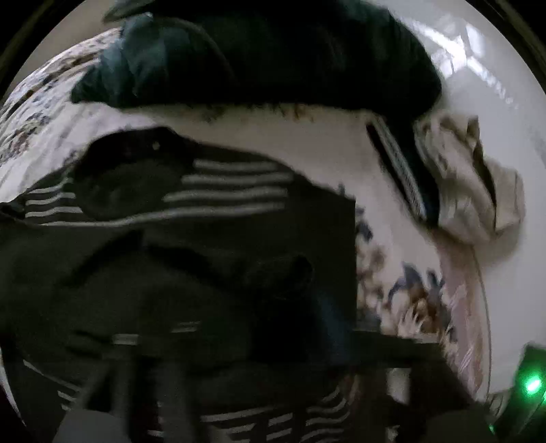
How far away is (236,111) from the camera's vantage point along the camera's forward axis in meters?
0.272

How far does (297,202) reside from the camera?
23.0 centimetres

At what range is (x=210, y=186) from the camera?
0.690 feet

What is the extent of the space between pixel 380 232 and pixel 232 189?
19.5 centimetres

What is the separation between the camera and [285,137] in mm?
276

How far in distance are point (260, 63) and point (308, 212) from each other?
21.2 centimetres

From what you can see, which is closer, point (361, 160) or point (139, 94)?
point (139, 94)

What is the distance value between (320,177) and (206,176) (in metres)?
0.143

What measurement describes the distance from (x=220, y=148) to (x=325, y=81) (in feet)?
0.704

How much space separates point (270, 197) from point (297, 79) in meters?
0.206

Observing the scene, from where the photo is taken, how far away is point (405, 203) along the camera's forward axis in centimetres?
28.3

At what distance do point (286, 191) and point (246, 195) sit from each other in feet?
0.151

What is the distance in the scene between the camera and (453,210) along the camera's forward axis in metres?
0.237

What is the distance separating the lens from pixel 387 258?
0.245 meters

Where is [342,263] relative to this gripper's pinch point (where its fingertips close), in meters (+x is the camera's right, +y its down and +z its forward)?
(0.072, 0.001, 0.085)

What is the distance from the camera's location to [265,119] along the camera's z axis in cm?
28.1

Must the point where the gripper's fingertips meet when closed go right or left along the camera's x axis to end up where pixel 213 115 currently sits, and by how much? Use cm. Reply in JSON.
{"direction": "left", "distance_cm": 9.0}

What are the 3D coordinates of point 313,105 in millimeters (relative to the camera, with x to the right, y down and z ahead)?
(66, -224, 323)

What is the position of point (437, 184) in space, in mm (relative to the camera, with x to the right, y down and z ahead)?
(260, -75, 257)

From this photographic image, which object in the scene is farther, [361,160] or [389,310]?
[361,160]

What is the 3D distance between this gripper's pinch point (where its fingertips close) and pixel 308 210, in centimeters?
11.9

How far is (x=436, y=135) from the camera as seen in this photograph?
0.237 m

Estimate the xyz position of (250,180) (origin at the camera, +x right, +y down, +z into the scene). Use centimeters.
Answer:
(-2.8, -5.6, 22.6)

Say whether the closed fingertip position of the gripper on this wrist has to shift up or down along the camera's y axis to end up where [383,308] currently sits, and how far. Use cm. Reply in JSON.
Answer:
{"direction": "down", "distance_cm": 5.9}
